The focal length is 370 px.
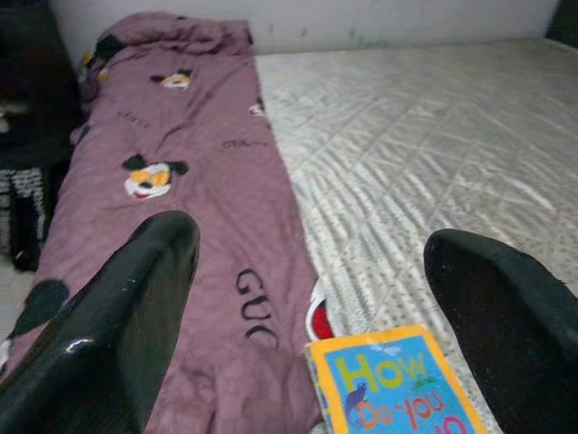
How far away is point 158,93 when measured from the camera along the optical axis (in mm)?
968

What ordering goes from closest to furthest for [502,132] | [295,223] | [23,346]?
[23,346]
[295,223]
[502,132]

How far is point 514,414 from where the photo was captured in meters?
0.068

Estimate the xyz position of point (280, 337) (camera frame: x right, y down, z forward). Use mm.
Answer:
(-13, 148, 445)

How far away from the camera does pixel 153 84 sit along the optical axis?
101.0 centimetres

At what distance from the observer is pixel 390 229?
24.63 inches

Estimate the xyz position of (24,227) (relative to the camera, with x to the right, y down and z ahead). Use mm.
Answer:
(-703, 29, 961)

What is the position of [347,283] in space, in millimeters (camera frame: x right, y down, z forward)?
(83, 99, 537)

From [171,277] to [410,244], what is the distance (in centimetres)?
56.3

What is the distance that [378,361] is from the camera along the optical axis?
1.422ft

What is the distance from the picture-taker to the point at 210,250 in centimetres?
56.1

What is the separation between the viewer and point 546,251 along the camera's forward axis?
0.589m

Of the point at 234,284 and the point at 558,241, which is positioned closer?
the point at 234,284

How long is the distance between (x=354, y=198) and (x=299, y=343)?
1.079 ft

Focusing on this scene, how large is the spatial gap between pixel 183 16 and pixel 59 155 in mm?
590

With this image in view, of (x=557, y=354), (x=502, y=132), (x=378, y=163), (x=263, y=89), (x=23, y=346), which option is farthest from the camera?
(x=263, y=89)

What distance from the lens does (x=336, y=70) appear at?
1204 millimetres

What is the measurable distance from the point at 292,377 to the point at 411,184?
47.2cm

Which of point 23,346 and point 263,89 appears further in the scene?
point 263,89

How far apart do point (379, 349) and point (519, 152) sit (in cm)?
64.0

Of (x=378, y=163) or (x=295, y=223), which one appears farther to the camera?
(x=378, y=163)

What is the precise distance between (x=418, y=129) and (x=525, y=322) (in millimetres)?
908

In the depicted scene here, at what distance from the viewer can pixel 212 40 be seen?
1.162 m
